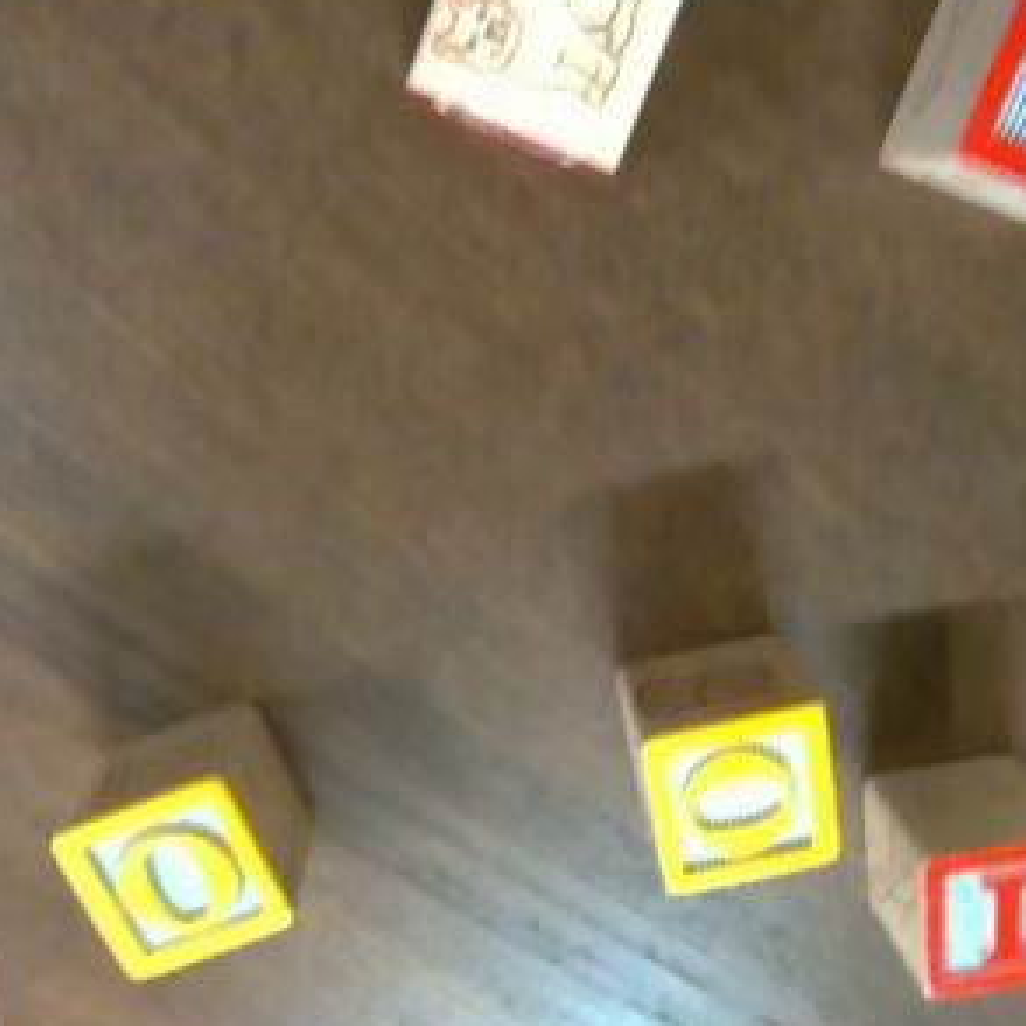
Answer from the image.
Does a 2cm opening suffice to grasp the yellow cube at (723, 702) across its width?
nope
